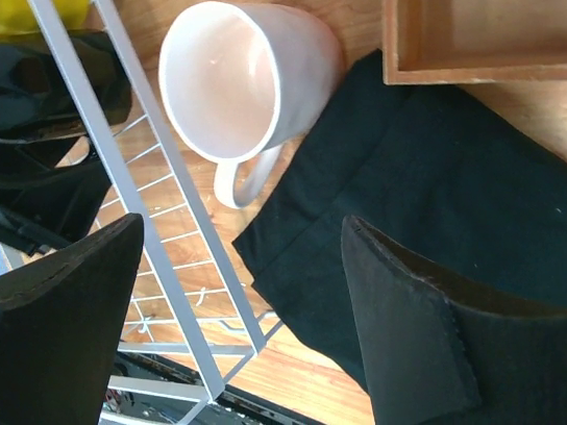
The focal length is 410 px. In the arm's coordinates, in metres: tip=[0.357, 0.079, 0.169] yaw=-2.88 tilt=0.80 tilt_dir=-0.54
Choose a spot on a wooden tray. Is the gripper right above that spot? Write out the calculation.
Wooden tray: pixel (489, 2)
Where the gripper would land: (364, 153)
Offset right in the image ≈ 0.049 m
Offset up in the image ≈ 0.084 m
Image right, in the arm's axes = (cos(yaw), sin(yaw)) = (cos(-2.88), sin(-2.88)) = (-0.966, -0.259)
Image up, in the arm's axes = (-sin(yaw), cos(yaw)) = (0.259, -0.966)
Move = offset right × image right + offset up × image up = 0.049 × (-0.966, -0.259) + 0.084 × (0.259, -0.966) = (-0.026, -0.094) m
Goal = tip + move = (0.357, 0.079) + (-0.026, -0.094) = (0.331, -0.015) m
Distance to move = √((-0.026)² + (-0.094)²) = 0.098 m
Lined up (within 0.02 m)? 0.098 ≥ 0.02, so no
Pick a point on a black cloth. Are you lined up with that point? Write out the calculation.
Black cloth: pixel (420, 161)
Where the gripper would land: (364, 153)
Offset right in the image ≈ 0.033 m
Offset up in the image ≈ 0.002 m
Image right, in the arm's axes = (cos(yaw), sin(yaw)) = (cos(-2.88), sin(-2.88)) = (-0.966, -0.259)
Image up, in the arm's axes = (-sin(yaw), cos(yaw)) = (0.259, -0.966)
Move = offset right × image right + offset up × image up = 0.033 × (-0.966, -0.259) + 0.002 × (0.259, -0.966) = (-0.031, -0.010) m
Goal = tip + move = (0.357, 0.079) + (-0.031, -0.010) = (0.326, 0.069) m
Distance to move = √((-0.031)² + (-0.010)²) = 0.033 m
Lined up (within 0.02 m)? 0.033 ≥ 0.02, so no
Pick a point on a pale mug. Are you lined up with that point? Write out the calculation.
Pale mug: pixel (251, 70)
Where the gripper would land: (364, 153)
Offset right in the image ≈ -0.101 m
Offset up in the image ≈ 0.043 m
Image right, in the arm's axes = (cos(yaw), sin(yaw)) = (cos(-2.88), sin(-2.88)) = (-0.966, -0.259)
Image up, in the arm's axes = (-sin(yaw), cos(yaw)) = (0.259, -0.966)
Move = offset right × image right + offset up × image up = -0.101 × (-0.966, -0.259) + 0.043 × (0.259, -0.966) = (0.109, -0.015) m
Goal = tip + move = (0.357, 0.079) + (0.109, -0.015) = (0.466, 0.064) m
Distance to move = √(0.109² + (-0.015)²) = 0.110 m
Lined up (within 0.02 m)? 0.110 ≥ 0.02, so no
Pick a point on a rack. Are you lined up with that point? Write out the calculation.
Rack: pixel (161, 268)
Where the gripper would land: (364, 153)
Offset right in the image ≈ -0.114 m
Offset up in the image ≈ -0.085 m
Image right, in the arm's axes = (cos(yaw), sin(yaw)) = (cos(-2.88), sin(-2.88)) = (-0.966, -0.259)
Image up, in the arm's axes = (-sin(yaw), cos(yaw)) = (0.259, -0.966)
Move = offset right × image right + offset up × image up = -0.114 × (-0.966, -0.259) + (-0.085) × (0.259, -0.966) = (0.088, 0.112) m
Goal = tip + move = (0.357, 0.079) + (0.088, 0.112) = (0.445, 0.191) m
Distance to move = √(0.088² + 0.112²) = 0.142 m
Lined up (within 0.02 m)? 0.142 ≥ 0.02, so no
